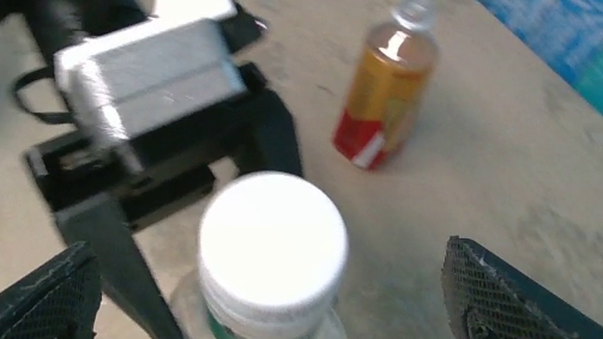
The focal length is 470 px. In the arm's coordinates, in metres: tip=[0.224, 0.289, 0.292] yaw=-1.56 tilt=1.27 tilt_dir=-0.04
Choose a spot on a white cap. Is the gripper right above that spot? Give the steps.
White cap: pixel (273, 234)
Spot straight below the gripper: (261, 305)
Error right in the picture ≈ 0.003 m
Error up in the picture ≈ 0.016 m
Picture right, in the arm's axes = (cos(yaw), sin(yaw)) = (cos(-1.56), sin(-1.56)) = (0.011, -1.000)
Picture up, in the arm's axes = (-sin(yaw), cos(yaw)) = (1.000, 0.011)
Move = error right · picture right + error up · picture up = 0.003 · (0.011, -1.000) + 0.016 · (1.000, 0.011) = (0.016, -0.003) m
Target = tip + move = (0.224, 0.289) + (0.016, -0.003) = (0.240, 0.286) m
Length of the move = √(0.016² + (-0.003)²) = 0.016 m
Lined up (within 0.02 m)? 0.016 < 0.02, so yes
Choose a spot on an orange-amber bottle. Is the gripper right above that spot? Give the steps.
Orange-amber bottle: pixel (399, 56)
Spot straight below the gripper: (261, 305)
Error right in the picture ≈ 0.127 m
Error up in the picture ≈ 0.261 m
Picture right, in the arm's axes = (cos(yaw), sin(yaw)) = (cos(-1.56), sin(-1.56)) = (0.011, -1.000)
Picture up, in the arm's axes = (-sin(yaw), cos(yaw)) = (1.000, 0.011)
Move = error right · picture right + error up · picture up = 0.127 · (0.011, -1.000) + 0.261 · (1.000, 0.011) = (0.262, -0.124) m
Target = tip + move = (0.224, 0.289) + (0.262, -0.124) = (0.486, 0.165) m
Length of the move = √(0.262² + (-0.124)²) = 0.290 m
Lined up (within 0.02 m)? 0.290 ≥ 0.02, so no
